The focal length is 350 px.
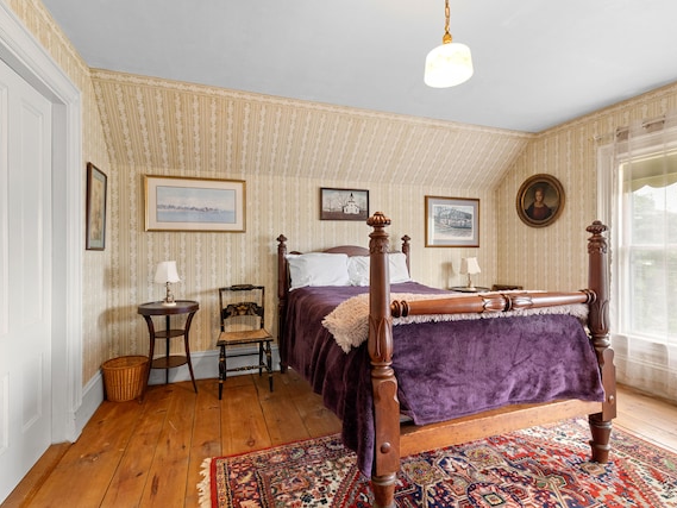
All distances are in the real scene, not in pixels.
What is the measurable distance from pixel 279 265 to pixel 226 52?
1.89 metres

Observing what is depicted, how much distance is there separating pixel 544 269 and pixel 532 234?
1.39 feet

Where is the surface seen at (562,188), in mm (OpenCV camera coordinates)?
(2361, -691, 3648)

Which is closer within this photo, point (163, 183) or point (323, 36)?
point (323, 36)

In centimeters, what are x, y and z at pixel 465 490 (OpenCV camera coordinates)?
(63, 117, 170)

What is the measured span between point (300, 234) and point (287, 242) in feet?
0.54

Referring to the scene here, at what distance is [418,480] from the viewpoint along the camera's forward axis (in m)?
1.79

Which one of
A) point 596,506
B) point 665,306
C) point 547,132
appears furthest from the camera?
point 547,132

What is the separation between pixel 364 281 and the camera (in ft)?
11.6

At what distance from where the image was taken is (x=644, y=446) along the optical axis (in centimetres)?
207

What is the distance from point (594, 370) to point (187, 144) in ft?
11.4

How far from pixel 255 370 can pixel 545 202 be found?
3.62 m

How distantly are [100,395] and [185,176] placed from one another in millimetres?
2002

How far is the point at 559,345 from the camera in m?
1.87

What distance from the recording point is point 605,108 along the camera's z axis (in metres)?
3.23

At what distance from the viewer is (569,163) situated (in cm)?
359

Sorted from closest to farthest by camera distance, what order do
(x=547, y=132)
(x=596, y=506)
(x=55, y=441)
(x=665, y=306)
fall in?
1. (x=596, y=506)
2. (x=55, y=441)
3. (x=665, y=306)
4. (x=547, y=132)

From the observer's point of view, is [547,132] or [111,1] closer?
[111,1]

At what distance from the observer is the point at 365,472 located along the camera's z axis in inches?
55.1

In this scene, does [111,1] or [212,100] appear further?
[212,100]

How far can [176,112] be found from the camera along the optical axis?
294 cm

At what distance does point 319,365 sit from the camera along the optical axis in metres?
2.04

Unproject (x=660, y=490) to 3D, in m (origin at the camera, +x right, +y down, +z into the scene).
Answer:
(1.57, 1.15, 1.69)
